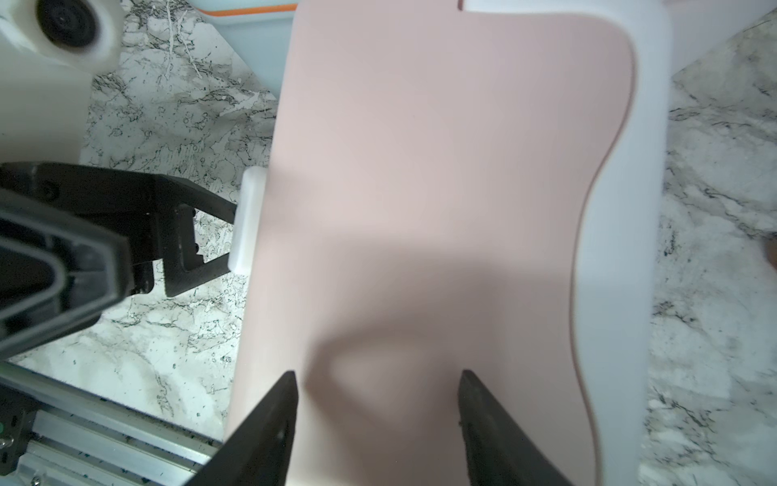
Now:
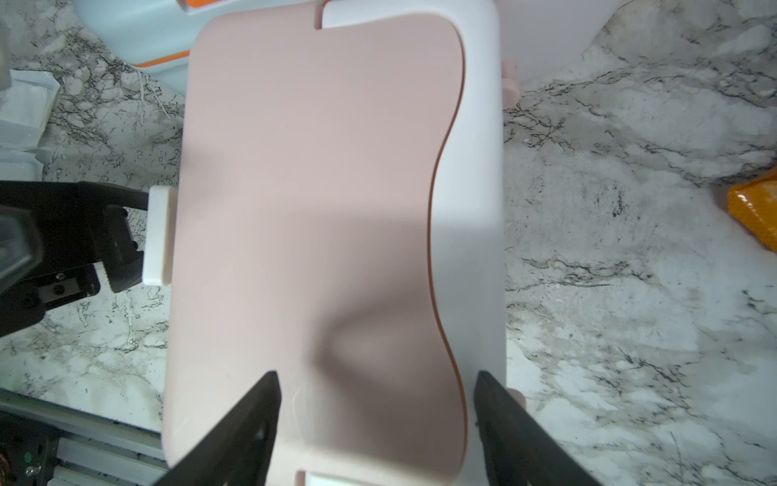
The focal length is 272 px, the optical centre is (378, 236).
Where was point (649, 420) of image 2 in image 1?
[674, 461]
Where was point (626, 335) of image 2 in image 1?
[662, 374]
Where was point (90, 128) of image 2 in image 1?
[105, 73]
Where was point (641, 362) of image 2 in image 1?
[673, 403]
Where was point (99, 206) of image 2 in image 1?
moved
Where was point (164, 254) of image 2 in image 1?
moved
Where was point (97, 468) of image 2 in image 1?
[80, 447]
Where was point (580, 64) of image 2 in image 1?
hidden
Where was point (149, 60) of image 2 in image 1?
[227, 8]
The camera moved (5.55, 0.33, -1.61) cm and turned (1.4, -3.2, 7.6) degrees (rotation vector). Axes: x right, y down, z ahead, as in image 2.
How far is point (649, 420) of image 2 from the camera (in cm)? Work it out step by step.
Match in image 1: (674, 461)
Lens distortion: small, but non-square pixels can throw off triangulation
Depth ~ 22.0 cm
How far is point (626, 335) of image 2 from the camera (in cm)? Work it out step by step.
Match in image 1: (662, 374)
Lens distortion: small, but non-square pixels can throw off triangulation
Depth ~ 22.7 cm
